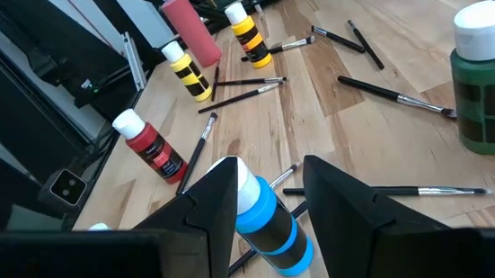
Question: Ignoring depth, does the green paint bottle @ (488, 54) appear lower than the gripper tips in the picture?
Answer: No.

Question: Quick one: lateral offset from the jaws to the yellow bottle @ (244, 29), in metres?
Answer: Around 0.016 m left.

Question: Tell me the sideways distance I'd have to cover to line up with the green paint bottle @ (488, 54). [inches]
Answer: About 4.7 in right, I think.

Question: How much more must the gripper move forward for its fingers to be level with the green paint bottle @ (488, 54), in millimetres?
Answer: That'd be 62 mm.

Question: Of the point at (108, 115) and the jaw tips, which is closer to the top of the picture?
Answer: The point at (108, 115) is closer to the top edge than the jaw tips.

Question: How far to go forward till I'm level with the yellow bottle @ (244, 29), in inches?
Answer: Something like 13.8 in.

